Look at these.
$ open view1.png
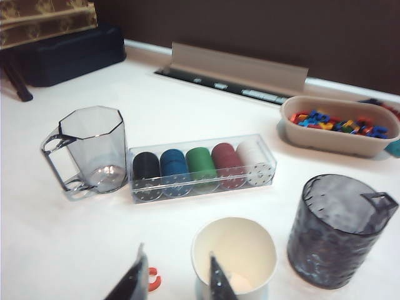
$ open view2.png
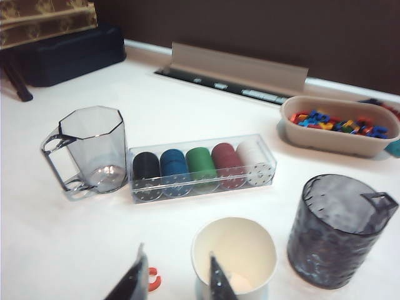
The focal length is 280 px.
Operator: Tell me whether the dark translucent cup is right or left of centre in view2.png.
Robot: right
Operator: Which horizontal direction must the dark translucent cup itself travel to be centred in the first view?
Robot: left
